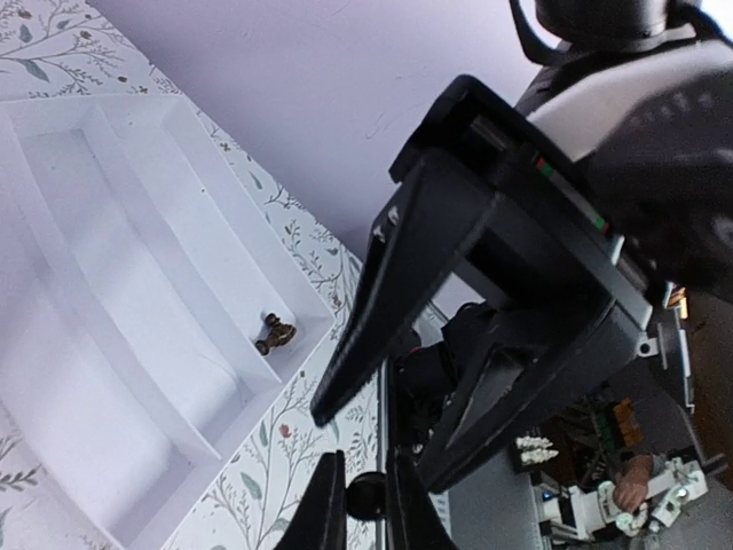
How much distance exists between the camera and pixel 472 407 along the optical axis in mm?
123

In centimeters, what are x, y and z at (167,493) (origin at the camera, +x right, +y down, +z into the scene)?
(-11.3, 12.9, 18.2)

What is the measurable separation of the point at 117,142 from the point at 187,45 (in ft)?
0.77

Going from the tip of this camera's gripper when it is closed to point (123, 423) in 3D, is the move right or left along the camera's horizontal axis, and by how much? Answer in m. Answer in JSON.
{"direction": "left", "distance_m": 0.138}

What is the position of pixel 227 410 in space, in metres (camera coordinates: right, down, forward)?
(-0.095, 0.098, 0.249)

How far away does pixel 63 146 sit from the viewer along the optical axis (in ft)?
0.73

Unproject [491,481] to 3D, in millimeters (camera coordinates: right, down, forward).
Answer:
(199, 329, 525)

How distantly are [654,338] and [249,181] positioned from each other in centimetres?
82.0

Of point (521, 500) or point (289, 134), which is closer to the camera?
point (289, 134)

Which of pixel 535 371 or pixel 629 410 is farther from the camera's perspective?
pixel 629 410

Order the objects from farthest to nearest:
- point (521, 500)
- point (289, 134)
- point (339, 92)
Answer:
point (521, 500) → point (289, 134) → point (339, 92)

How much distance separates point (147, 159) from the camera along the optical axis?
0.29 m

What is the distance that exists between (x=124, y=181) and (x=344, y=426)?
0.916ft

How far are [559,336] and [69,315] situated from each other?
24.6 cm

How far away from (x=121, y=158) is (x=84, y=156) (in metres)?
0.04

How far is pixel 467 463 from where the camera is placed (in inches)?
4.16

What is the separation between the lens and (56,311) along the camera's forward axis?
178 millimetres

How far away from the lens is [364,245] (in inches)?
22.97

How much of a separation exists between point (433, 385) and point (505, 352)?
30.5 centimetres

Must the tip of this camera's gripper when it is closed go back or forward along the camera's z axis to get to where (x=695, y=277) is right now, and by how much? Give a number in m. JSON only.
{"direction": "back", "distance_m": 0.031}

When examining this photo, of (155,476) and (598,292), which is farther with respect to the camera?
(155,476)

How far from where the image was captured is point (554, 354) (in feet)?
0.34

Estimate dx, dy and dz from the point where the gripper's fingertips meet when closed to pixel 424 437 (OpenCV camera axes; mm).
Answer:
(69, 138, 320)

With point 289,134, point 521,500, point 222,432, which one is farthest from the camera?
point 521,500

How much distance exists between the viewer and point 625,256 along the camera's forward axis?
0.333 feet

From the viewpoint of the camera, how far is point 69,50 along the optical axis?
25.8 cm

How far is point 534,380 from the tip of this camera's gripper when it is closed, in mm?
53
